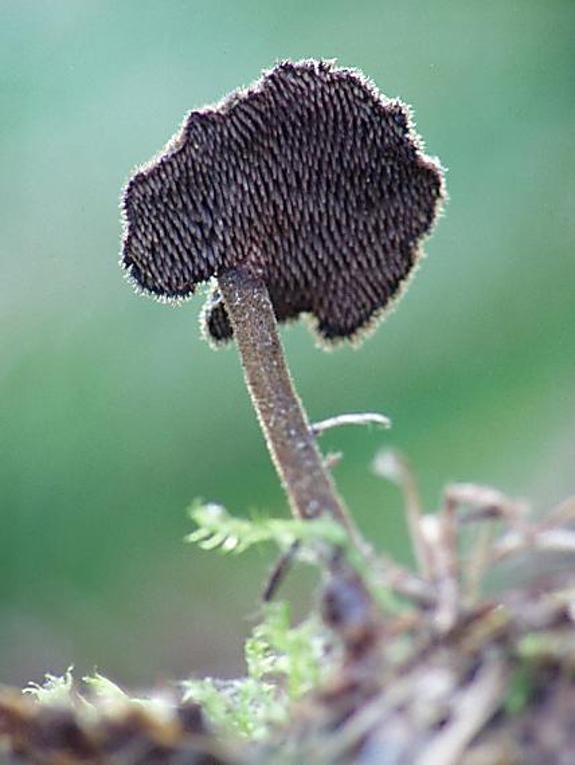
1. Estimate how far from the lens the mushroom stem at (x=280, y=400) is. Measure in cm. Roughly is fine. Return JSON.
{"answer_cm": 7}
